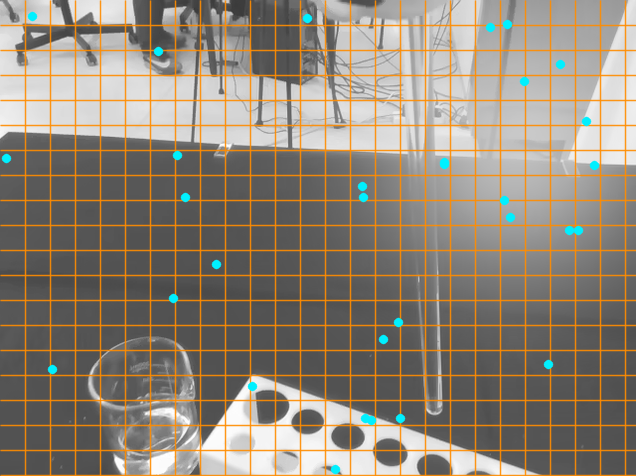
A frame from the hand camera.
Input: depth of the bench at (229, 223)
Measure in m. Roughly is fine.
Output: 0.7 m.
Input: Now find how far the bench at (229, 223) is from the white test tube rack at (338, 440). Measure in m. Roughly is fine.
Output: 0.4 m.
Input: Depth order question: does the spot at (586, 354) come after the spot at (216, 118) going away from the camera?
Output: Nope.
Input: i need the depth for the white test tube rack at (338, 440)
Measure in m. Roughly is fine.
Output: 0.4 m.
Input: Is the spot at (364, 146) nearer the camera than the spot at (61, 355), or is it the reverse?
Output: The spot at (61, 355).
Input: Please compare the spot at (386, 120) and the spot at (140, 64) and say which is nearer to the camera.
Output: The spot at (386, 120).
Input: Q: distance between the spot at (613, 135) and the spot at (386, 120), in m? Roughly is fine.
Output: 1.2 m.
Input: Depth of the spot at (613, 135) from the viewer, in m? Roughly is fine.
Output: 1.5 m.
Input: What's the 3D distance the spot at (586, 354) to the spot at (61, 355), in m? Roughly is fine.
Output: 0.5 m.
